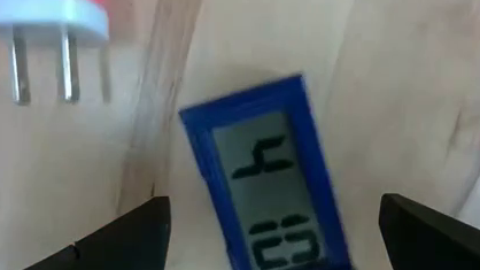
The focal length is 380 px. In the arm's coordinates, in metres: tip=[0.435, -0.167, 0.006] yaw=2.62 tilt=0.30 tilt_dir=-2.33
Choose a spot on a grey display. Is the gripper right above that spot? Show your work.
Grey display: at (265, 179)
Spot straight below the gripper: (282, 209)
Gap right in the picture ≈ -0.005 m
Gap up in the picture ≈ 0.010 m
Picture right, in the arm's axes = (cos(yaw), sin(yaw)) = (cos(2.62), sin(2.62)) = (-0.867, 0.498)
Picture up, in the arm's axes = (-sin(yaw), cos(yaw)) = (-0.498, -0.867)
Move = gap right · picture right + gap up · picture up = -0.005 · (-0.867, 0.498) + 0.010 · (-0.498, -0.867) = (-0.001, -0.011) m
Target = tip + move = (0.435, -0.167) + (-0.001, -0.011) = (0.434, -0.178) m
Length of the move = √((-0.001)² + (-0.011)²) = 0.011 m
Lined up (within 0.02 m)? 0.011 < 0.02, so yes
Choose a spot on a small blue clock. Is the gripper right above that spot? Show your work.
Small blue clock: at (253, 136)
Spot straight below the gripper: (282, 209)
Gap right in the picture ≈ -0.009 m
Gap up in the picture ≈ 0.022 m
Picture right, in the arm's axes = (cos(yaw), sin(yaw)) = (cos(2.62), sin(2.62)) = (-0.867, 0.498)
Picture up, in the arm's axes = (-sin(yaw), cos(yaw)) = (-0.498, -0.867)
Move = gap right · picture right + gap up · picture up = -0.009 · (-0.867, 0.498) + 0.022 · (-0.498, -0.867) = (-0.003, -0.024) m
Target = tip + move = (0.435, -0.167) + (-0.003, -0.024) = (0.432, -0.191) m
Length of the move = √((-0.003)² + (-0.024)²) = 0.024 m
Lined up (within 0.02 m)? 0.024 ≥ 0.02, so no
